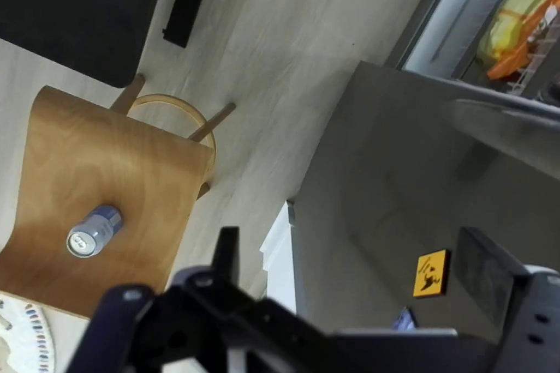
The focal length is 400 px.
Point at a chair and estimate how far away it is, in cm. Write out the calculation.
Location: (152, 152)
Edges: (22, 165), (187, 223)
Apparent size = √((187 - 22)² + (223 - 165)²) = 175 px
Actual size ≈ 35.3 cm
Distance from the camera = focal length × actual size / apparent size = 400 × 35.3 / 175 = 80.7 cm
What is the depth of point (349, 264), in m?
0.72
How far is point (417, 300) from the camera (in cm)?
45.9
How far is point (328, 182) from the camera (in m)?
1.11
